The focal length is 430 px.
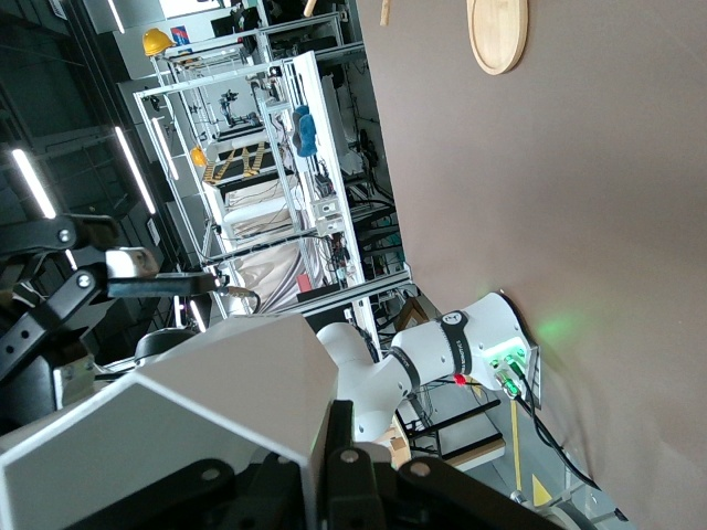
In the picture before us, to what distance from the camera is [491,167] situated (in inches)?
31.25

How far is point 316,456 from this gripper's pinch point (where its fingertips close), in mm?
46

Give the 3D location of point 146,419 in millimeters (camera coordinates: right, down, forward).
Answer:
(-71, 52, 144)

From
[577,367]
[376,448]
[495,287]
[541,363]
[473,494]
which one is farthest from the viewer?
[495,287]

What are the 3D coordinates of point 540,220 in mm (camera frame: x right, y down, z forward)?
(298, -75, 689)

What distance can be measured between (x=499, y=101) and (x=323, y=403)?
0.69m

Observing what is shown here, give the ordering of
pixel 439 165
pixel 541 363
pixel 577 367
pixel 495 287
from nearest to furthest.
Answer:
pixel 577 367, pixel 541 363, pixel 495 287, pixel 439 165

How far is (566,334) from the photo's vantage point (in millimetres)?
713

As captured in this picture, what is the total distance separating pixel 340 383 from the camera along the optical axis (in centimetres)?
81.3

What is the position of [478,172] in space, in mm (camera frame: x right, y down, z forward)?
(243, -187, 848)

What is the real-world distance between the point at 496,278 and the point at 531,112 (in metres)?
0.38

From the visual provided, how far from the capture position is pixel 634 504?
66.7cm

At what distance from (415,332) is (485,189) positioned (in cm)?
32.0

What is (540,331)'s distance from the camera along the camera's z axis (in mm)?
792

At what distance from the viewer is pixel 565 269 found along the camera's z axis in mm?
665

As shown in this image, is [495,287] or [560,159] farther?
[495,287]

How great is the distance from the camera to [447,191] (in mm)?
1025

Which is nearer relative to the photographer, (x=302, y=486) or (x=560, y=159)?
(x=302, y=486)

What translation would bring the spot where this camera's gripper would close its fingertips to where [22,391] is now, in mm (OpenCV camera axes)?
(-199, 19, 102)

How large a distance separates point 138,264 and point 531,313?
714 mm

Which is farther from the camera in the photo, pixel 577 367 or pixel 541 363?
pixel 541 363

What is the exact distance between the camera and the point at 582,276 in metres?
0.63

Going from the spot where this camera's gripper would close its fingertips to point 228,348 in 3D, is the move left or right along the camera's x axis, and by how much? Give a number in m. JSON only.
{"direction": "left", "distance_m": 0.036}

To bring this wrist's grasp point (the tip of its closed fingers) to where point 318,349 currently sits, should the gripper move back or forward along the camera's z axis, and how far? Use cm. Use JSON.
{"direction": "forward", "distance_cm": 2.1}

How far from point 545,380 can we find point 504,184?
39.1 centimetres

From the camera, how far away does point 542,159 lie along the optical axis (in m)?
0.64

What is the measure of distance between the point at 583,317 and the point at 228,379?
64.8 centimetres
